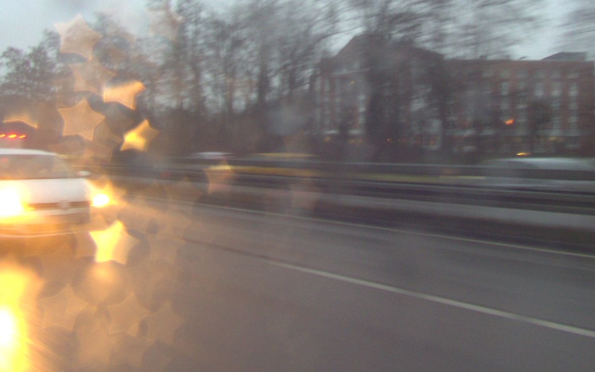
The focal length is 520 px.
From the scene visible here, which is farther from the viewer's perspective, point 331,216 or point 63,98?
point 63,98

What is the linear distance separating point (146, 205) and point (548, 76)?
29398 mm

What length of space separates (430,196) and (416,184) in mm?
1088

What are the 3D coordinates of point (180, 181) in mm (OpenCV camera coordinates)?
(-3627, -178, 16423)

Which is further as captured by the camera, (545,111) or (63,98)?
(63,98)

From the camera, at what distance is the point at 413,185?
10.6m

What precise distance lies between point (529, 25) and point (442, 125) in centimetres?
834

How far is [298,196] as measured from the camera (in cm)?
1485

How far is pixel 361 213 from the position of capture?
37.0 ft

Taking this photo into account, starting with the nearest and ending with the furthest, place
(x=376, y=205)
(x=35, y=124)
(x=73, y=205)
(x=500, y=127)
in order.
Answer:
(x=73, y=205) < (x=376, y=205) < (x=500, y=127) < (x=35, y=124)

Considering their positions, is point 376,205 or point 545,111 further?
point 545,111

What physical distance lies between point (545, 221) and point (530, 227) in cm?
29

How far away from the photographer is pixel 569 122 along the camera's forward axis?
2529cm

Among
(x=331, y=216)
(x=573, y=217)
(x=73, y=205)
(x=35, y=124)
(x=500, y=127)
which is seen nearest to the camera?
(x=573, y=217)

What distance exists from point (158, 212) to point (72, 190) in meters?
2.68

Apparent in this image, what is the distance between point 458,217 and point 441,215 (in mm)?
342

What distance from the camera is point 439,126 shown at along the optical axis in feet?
117

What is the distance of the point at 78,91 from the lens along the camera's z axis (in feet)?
243

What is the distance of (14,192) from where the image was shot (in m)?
9.17

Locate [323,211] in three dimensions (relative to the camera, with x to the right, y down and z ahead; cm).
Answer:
(61, 55, 1194)

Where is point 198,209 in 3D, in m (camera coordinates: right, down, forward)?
(-2.39, 0.54, 12.82)

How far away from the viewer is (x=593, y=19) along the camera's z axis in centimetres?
3111

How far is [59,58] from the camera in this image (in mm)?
76203
